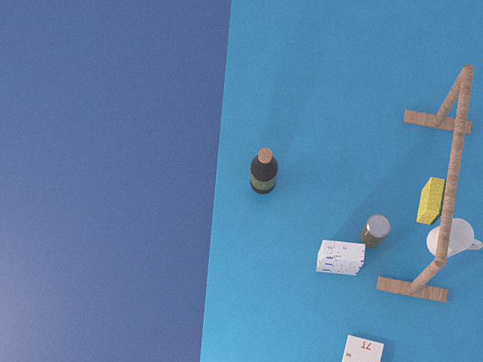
What's the range from the camera to the spot at pixel (416, 292)?
2.40 meters
For this image, determine the depth of the sponge at (432, 201).
2.16 meters
distance from camera to the spot at pixel (453, 233)?
2.12 meters
What margin of depth does the spot at pixel (33, 240) have over the mug at (456, 237)?
0.94 meters
Give me the range from the camera to the bottle at (263, 172).
2.32 meters
How far off is the spot at pixel (379, 234) from whoever took this picture?
2.31 meters
How far does the spot at pixel (329, 268) lie from the point of view of this shot?
2.37 meters
